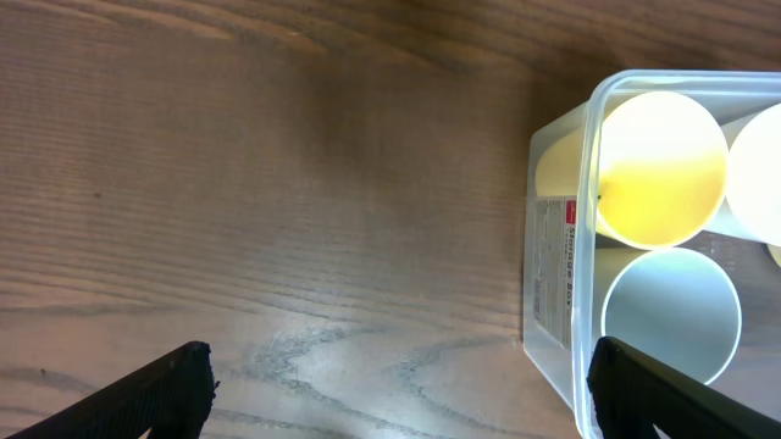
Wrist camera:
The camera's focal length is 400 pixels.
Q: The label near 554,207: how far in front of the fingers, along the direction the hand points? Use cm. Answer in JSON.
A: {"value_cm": 13.8}
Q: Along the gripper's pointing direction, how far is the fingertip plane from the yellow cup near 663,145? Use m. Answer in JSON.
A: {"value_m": 0.146}
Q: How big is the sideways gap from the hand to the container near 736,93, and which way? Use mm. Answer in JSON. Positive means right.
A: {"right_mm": 172}
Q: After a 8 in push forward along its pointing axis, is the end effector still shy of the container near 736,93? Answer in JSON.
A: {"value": false}
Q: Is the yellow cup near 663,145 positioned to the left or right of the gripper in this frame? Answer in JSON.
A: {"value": "right"}
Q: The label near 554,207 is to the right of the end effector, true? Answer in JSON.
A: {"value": true}
